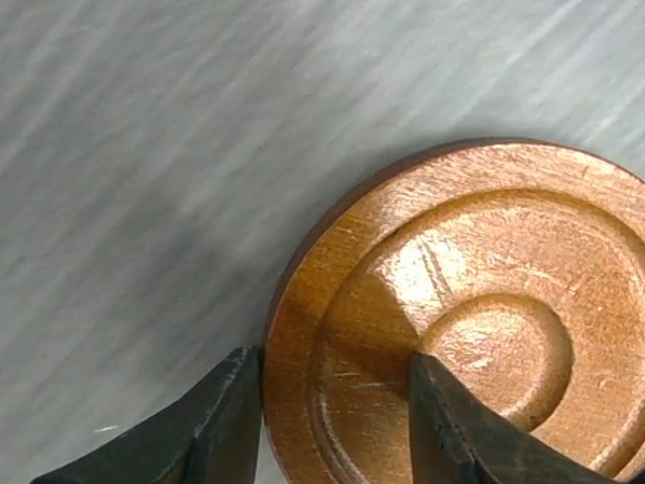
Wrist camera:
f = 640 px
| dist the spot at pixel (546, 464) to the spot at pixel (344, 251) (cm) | 7 |
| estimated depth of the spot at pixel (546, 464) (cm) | 8 |
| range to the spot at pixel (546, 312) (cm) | 15 |
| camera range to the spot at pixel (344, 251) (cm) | 14 |
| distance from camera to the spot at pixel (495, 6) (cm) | 14 |
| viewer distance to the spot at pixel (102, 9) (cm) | 13 |
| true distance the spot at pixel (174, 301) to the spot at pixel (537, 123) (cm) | 9 |
